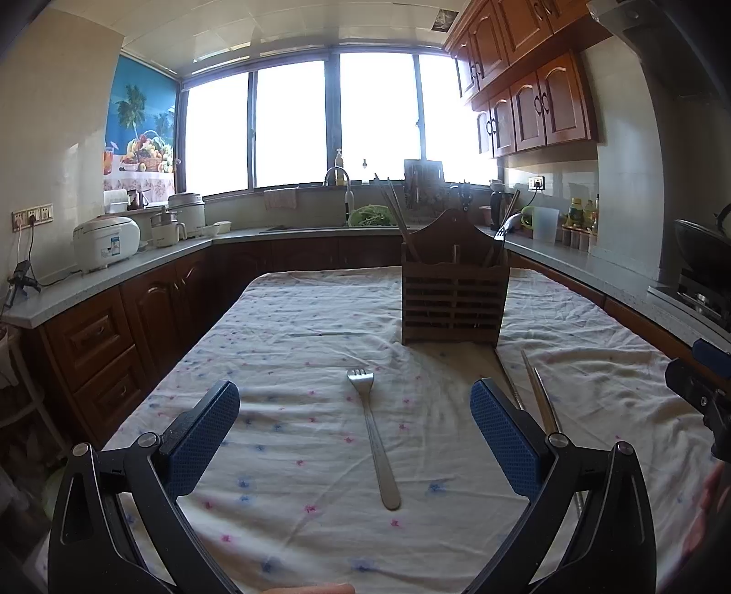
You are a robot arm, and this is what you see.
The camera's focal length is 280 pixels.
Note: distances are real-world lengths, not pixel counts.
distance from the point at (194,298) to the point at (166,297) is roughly 227mm
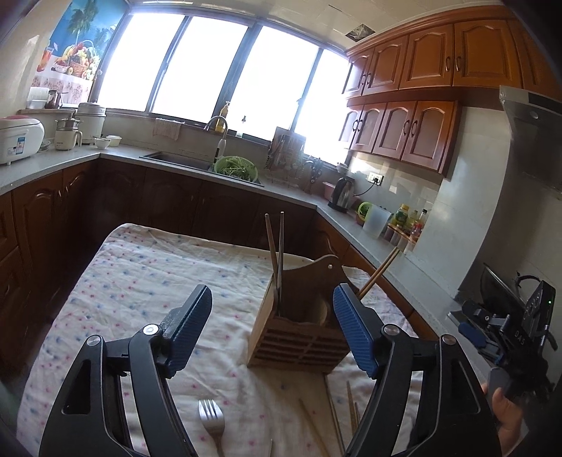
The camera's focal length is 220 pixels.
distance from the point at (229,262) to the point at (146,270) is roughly 205mm
